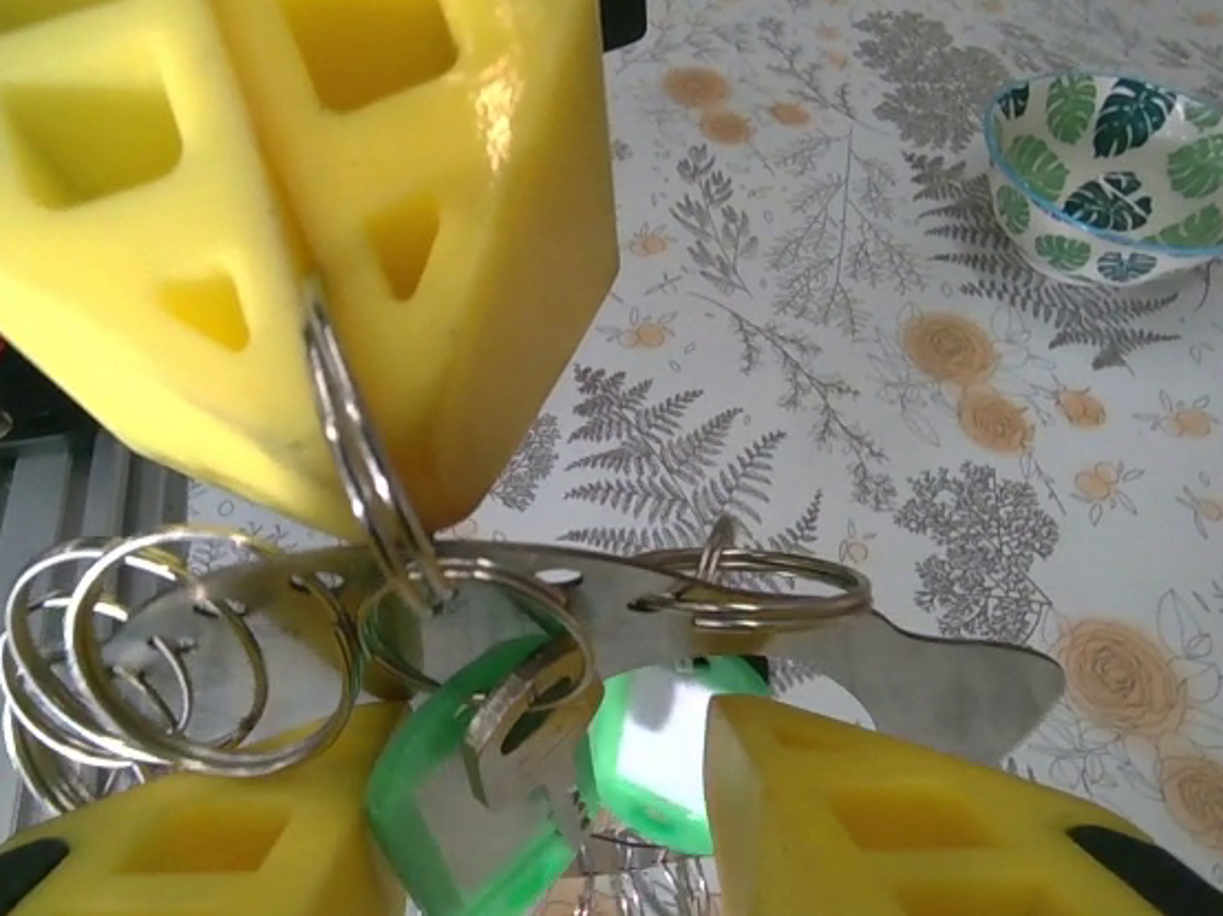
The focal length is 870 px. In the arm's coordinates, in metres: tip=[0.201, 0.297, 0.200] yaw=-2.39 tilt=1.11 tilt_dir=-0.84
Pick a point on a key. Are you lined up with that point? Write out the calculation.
Key: at (524, 753)
Going straight down, the gripper lands at: (562, 740)
Gap right in the image ≈ -0.004 m
Gap up in the image ≈ -0.004 m
Image right, in the arm's axes = (cos(yaw), sin(yaw)) = (cos(-2.39), sin(-2.39)) = (-0.731, -0.683)
Image up, in the arm's axes = (-sin(yaw), cos(yaw)) = (0.683, -0.731)
Move = gap right × image right + gap up × image up = -0.004 × (-0.731, -0.683) + (-0.004) × (0.683, -0.731) = (0.000, 0.006) m
New position = tip + move = (0.201, 0.297) + (0.000, 0.006) = (0.201, 0.303) m
Length of the move = √(0.000² + 0.006²) = 0.006 m
Lined up (within 0.02 m)? 0.006 < 0.02, so yes
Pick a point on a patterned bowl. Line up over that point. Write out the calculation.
Patterned bowl: at (1122, 175)
Going straight down, the gripper lands at: (562, 740)
Gap right in the image ≈ 0.286 m
Gap up in the image ≈ 0.312 m
Image right, in the arm's axes = (cos(yaw), sin(yaw)) = (cos(-2.39), sin(-2.39)) = (-0.731, -0.683)
Image up, in the arm's axes = (-sin(yaw), cos(yaw)) = (0.683, -0.731)
Move = gap right × image right + gap up × image up = 0.286 × (-0.731, -0.683) + 0.312 × (0.683, -0.731) = (0.004, -0.423) m
New position = tip + move = (0.201, 0.297) + (0.004, -0.423) = (0.205, -0.126) m
Length of the move = √(0.004² + (-0.423)²) = 0.423 m
Lined up to begin with (within 0.02 m)? 0.423 ≥ 0.02, so no
